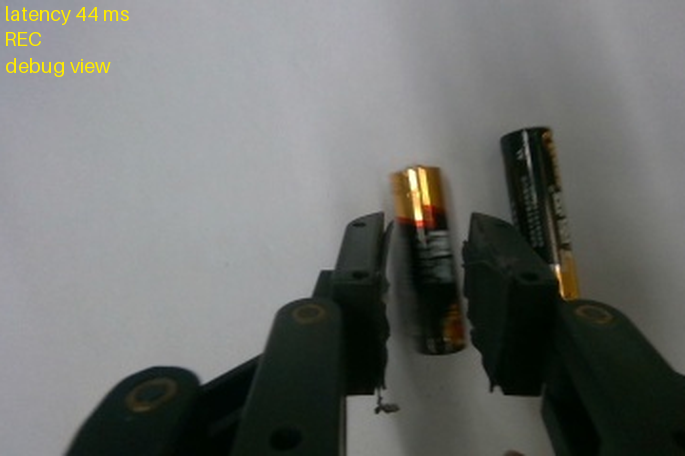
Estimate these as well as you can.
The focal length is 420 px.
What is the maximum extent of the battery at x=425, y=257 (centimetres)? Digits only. 5.1
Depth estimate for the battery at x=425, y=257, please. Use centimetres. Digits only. 10.1
